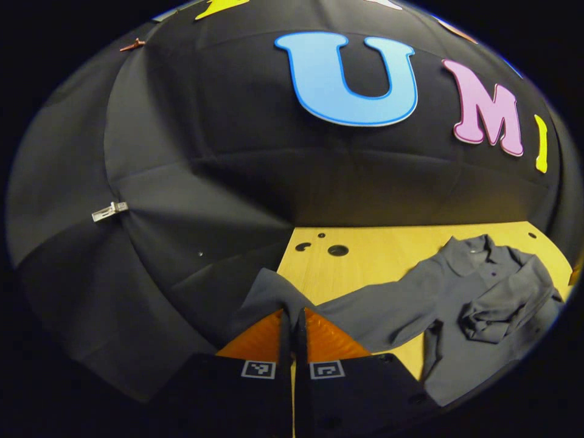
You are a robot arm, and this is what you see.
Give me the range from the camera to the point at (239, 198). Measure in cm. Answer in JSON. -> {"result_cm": 51.4}
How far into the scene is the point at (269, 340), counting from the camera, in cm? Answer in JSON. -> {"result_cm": 8.8}
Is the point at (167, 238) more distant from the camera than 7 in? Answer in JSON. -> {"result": true}
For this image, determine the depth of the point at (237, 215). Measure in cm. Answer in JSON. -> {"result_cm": 52.7}
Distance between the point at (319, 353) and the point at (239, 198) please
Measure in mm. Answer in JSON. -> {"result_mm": 486}
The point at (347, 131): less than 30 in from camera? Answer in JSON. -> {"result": true}
